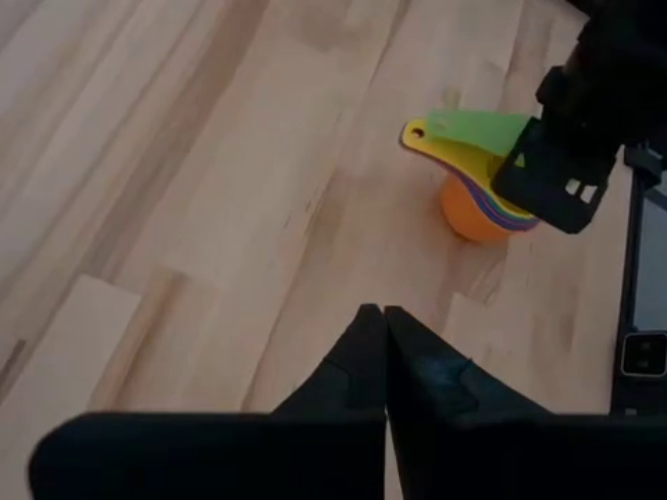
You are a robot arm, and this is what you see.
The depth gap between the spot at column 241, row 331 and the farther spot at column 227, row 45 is 0.057 m.
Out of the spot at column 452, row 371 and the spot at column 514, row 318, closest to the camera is the spot at column 452, row 371.
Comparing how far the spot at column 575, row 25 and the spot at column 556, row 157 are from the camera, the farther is the spot at column 575, row 25.
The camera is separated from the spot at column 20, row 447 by 0.272 m.
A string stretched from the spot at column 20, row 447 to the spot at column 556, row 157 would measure 0.355 m.
